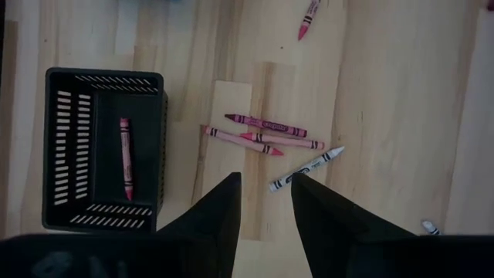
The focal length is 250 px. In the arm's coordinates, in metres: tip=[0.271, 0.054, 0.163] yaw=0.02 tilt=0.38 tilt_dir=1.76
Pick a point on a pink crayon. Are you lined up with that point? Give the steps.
Pink crayon: pixel (261, 138)
Where the gripper would land: (269, 162)
Error right in the image ≈ -0.008 m
Error up in the image ≈ 0.026 m
Image right, in the arm's axes = (cos(yaw), sin(yaw)) = (cos(0.02), sin(0.02)) = (1.000, 0.020)
Image up, in the arm's axes = (-sin(yaw), cos(yaw)) = (-0.020, 1.000)
Move = error right × image right + error up × image up = -0.008 × (1.000, 0.020) + 0.026 × (-0.020, 1.000) = (-0.009, 0.026) m
Target = tip + move = (0.271, 0.054) + (-0.009, 0.026) = (0.262, 0.080) m
Distance to move = √((-0.009)² + 0.026²) = 0.028 m
Lined up (within 0.02 m)? 0.028 ≥ 0.02, so no
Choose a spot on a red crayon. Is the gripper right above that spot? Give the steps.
Red crayon: pixel (124, 120)
Where the gripper would land: (269, 162)
Error right in the image ≈ -0.159 m
Error up in the image ≈ 0.046 m
Image right, in the arm's axes = (cos(yaw), sin(yaw)) = (cos(0.02), sin(0.02)) = (1.000, 0.020)
Image up, in the arm's axes = (-sin(yaw), cos(yaw)) = (-0.020, 1.000)
Move = error right × image right + error up × image up = -0.159 × (1.000, 0.020) + 0.046 × (-0.020, 1.000) = (-0.160, 0.043) m
Target = tip + move = (0.271, 0.054) + (-0.160, 0.043) = (0.111, 0.097) m
Distance to move = √((-0.160)² + 0.043²) = 0.166 m
Lined up (within 0.02 m)? 0.166 ≥ 0.02, so no
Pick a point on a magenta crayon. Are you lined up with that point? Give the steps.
Magenta crayon: pixel (249, 120)
Where the gripper would land: (269, 162)
Error right in the image ≈ -0.021 m
Error up in the image ≈ 0.045 m
Image right, in the arm's axes = (cos(yaw), sin(yaw)) = (cos(0.02), sin(0.02)) = (1.000, 0.020)
Image up, in the arm's axes = (-sin(yaw), cos(yaw)) = (-0.020, 1.000)
Move = error right × image right + error up × image up = -0.021 × (1.000, 0.020) + 0.045 × (-0.020, 1.000) = (-0.022, 0.045) m
Target = tip + move = (0.271, 0.054) + (-0.022, 0.045) = (0.249, 0.099) m
Distance to move = √((-0.022)² + 0.045²) = 0.050 m
Lined up (within 0.02 m)? 0.050 ≥ 0.02, so no
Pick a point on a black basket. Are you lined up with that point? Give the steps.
Black basket: pixel (95, 96)
Where the gripper would land: (269, 162)
Error right in the image ≈ -0.196 m
Error up in the image ≈ 0.074 m
Image right, in the arm's axes = (cos(yaw), sin(yaw)) = (cos(0.02), sin(0.02)) = (1.000, 0.020)
Image up, in the arm's axes = (-sin(yaw), cos(yaw)) = (-0.020, 1.000)
Move = error right × image right + error up × image up = -0.196 × (1.000, 0.020) + 0.074 × (-0.020, 1.000) = (-0.197, 0.070) m
Target = tip + move = (0.271, 0.054) + (-0.197, 0.070) = (0.074, 0.124) m
Distance to move = √((-0.197)² + 0.070²) = 0.209 m
Lined up (within 0.02 m)? 0.209 ≥ 0.02, so no
